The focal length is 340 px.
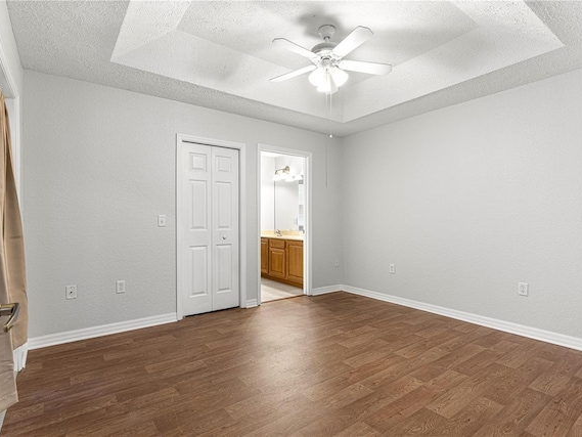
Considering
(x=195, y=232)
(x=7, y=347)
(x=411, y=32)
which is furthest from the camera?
(x=195, y=232)

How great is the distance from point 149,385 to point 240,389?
0.64 metres

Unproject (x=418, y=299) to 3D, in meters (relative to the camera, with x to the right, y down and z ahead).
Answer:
(1.61, 1.02, 4.26)

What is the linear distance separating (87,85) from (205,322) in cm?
267

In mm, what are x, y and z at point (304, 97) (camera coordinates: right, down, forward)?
(162, -1476, 4121)

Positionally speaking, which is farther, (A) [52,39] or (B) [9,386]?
(A) [52,39]

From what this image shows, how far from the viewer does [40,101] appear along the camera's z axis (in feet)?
9.91

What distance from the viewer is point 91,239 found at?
3276 mm

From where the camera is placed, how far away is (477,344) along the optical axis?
306 centimetres

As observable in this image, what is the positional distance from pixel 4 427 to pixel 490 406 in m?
2.81

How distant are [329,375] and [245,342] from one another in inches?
37.6

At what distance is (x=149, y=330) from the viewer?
136 inches

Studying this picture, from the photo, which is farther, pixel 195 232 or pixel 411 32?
pixel 195 232

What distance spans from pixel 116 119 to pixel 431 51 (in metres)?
3.23

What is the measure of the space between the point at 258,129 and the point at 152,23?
2.01 m

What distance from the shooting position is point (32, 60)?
9.21ft

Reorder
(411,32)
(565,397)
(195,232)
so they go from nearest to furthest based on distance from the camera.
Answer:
1. (565,397)
2. (411,32)
3. (195,232)

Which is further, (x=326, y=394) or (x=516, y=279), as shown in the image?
(x=516, y=279)

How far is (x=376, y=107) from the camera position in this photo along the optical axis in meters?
4.03

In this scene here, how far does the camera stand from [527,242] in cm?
330

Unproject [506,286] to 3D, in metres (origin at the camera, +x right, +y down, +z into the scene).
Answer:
(2.21, 0.69, 3.46)

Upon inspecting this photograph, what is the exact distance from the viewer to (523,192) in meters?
3.32

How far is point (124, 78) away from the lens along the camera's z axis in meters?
3.18
